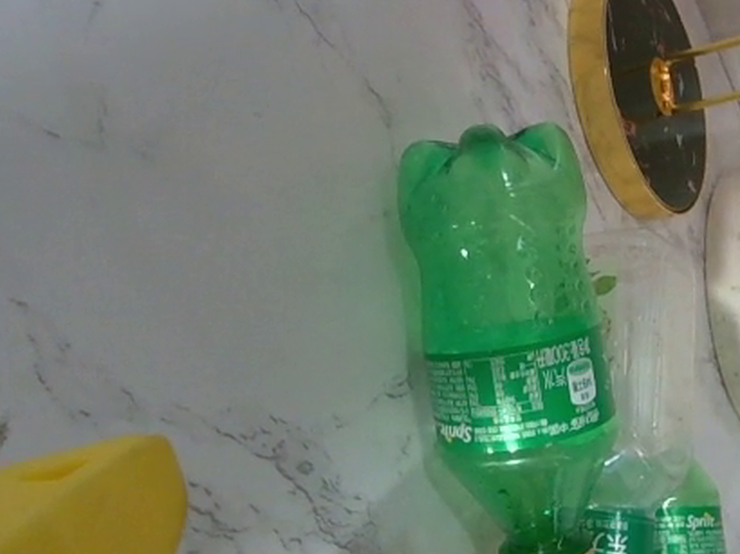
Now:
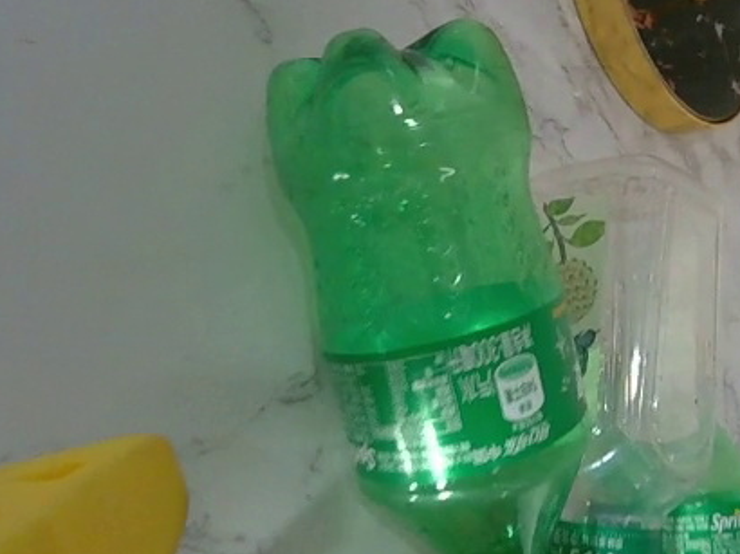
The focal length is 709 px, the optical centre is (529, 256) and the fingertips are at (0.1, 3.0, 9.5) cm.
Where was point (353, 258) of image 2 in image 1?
[467, 283]
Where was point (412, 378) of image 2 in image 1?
[509, 370]
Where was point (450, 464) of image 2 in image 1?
[531, 435]
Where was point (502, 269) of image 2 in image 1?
[567, 298]
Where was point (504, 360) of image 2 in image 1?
[573, 360]
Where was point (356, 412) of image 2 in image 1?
[458, 398]
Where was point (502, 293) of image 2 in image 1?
[567, 315]
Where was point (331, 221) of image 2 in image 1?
[449, 256]
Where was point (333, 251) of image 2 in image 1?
[452, 277]
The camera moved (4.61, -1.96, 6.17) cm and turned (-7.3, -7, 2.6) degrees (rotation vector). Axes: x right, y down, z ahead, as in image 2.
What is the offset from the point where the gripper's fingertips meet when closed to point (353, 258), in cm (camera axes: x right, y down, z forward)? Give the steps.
Same point in image 1: (467, 283)
Lens distortion: small
Without the rotation = (467, 283) rotated by (7.3, 7, -2.6) degrees = (553, 193)
Disparity in x = 553 − 353 = 200 px
Pixels from centre = 553 − 529 = 24 px
Depth = (focal length × move right − pixels from centre × move ahead) / disparity = (709 × 4.61 − 24 × 6.17) / 200 = (3268.49 − 148.08) / 200 = 3120.41 / 200 = 15.6 cm
Right of the camera = (x − centre x) × depth / focal length = (353 − 529) × 15.6 / 709 = -3.9 cm
Down from the camera = (y − centre y) × depth / focal length = (258 − 256) × 15.6 / 709 = 0.0 cm
From the fingertips = (right, down, depth) − fingertips = (-3.9, 0.0, 15.6) − (0.1, 3.0, 9.5) = (-4.0, -3.0, 6.1) cm
Between the fingers? no
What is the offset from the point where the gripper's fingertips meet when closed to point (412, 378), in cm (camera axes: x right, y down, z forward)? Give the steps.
Same point in image 1: (509, 370)
Lens distortion: small
Without the rotation = (509, 370) rotated by (7.3, 7, -2.6) degrees = (599, 278)
Disparity in x = 599 − 412 = 187 px
Pixels from centre = 599 − 529 = 70 px
Depth = (focal length × move right − pixels from centre × move ahead) / disparity = (709 × 4.61 − 70 × 6.17) / 187 = (3268.49 − 431.9) / 187 = 2836.59 / 187 = 15.2 cm
Right of the camera = (x − centre x) × depth / focal length = (412 − 529) × 15.2 / 709 = -2.5 cm
Down from the camera = (y − centre y) × depth / focal length = (378 − 256) × 15.2 / 709 = 2.6 cm
From the fingertips = (right, down, depth) − fingertips = (-2.5, 2.6, 15.2) − (0.1, 3.0, 9.5) = (-2.6, -0.4, 5.7) cm
Between the fingers? no
